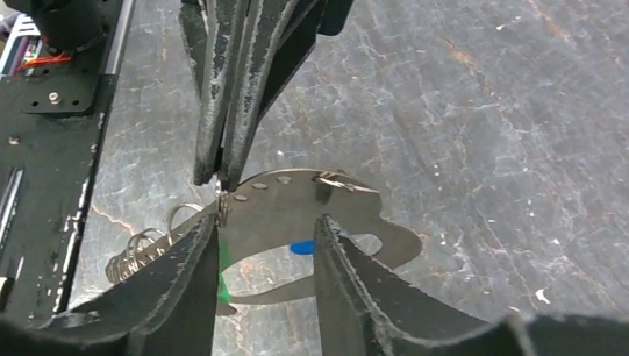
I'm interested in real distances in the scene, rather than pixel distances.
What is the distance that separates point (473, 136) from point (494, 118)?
0.093 feet

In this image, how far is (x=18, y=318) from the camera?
0.362 metres

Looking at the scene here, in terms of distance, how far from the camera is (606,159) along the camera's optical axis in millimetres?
432

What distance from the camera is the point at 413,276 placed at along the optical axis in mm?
382

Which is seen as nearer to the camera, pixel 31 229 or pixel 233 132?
pixel 233 132

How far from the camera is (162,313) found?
0.254 feet

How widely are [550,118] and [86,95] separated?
41.8 centimetres

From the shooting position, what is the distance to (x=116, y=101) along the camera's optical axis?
462mm

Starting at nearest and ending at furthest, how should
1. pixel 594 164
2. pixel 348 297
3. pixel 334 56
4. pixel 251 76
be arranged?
pixel 348 297, pixel 251 76, pixel 594 164, pixel 334 56

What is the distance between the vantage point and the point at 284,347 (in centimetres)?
35.5

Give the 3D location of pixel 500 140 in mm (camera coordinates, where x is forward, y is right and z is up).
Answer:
(442, 157, 32)

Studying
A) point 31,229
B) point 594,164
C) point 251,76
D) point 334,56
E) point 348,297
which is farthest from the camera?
point 334,56

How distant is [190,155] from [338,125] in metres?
0.134

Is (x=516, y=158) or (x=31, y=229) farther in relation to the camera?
(x=516, y=158)

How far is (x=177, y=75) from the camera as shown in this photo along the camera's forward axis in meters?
0.478

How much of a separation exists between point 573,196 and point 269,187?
34.1cm

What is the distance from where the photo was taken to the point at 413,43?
0.497 m

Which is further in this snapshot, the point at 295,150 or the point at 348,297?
the point at 295,150

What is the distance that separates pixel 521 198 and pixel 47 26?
0.442 metres

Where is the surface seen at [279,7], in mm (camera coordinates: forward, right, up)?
(128, -9, 44)

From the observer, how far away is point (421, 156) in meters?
0.433

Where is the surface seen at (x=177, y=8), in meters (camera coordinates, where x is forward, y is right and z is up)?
(0.523, -0.148, 0.181)

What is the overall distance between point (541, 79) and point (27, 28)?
521 millimetres
